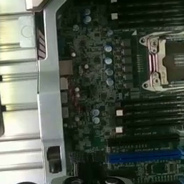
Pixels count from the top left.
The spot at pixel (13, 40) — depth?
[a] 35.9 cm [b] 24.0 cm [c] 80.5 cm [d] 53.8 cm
a

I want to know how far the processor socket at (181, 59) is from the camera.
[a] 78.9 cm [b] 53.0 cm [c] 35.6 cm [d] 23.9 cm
c

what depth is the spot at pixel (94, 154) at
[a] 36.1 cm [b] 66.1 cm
a

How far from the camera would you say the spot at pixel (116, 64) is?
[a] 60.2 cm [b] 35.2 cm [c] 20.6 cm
b

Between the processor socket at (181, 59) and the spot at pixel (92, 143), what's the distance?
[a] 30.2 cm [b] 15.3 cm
b

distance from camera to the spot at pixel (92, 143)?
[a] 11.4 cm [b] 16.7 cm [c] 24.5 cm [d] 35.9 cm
d

